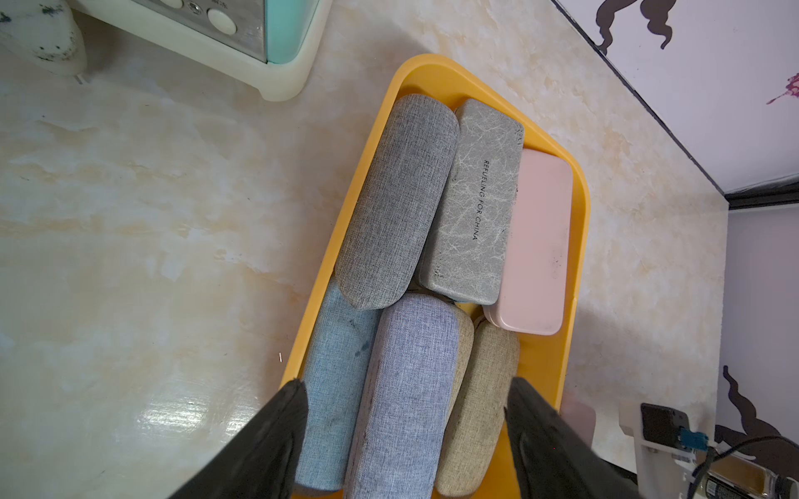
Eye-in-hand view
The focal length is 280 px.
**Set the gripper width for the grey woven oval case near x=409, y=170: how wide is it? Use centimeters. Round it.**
It measures about 5 centimeters.

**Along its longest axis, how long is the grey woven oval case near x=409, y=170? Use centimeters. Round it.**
It's about 16 centimeters long.

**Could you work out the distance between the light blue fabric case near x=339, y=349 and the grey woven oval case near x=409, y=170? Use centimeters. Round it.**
Estimated: 13 centimeters.

